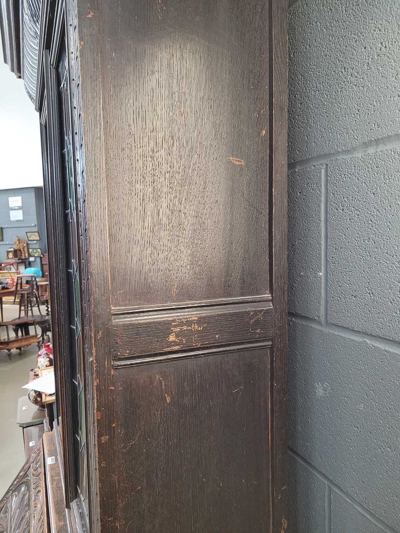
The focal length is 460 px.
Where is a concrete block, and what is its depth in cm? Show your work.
Location: (304, 242)
Endpoints: (304, 168), (304, 315)
Size in pixels = 315 - 168 = 147 px
True size ≈ 21.0 cm
Distance = focal length · true size / size in pixels = 460 · 21.0 / 147 = 65.7 cm
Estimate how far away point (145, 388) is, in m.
0.563
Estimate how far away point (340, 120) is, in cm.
59.7
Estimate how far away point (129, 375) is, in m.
0.555
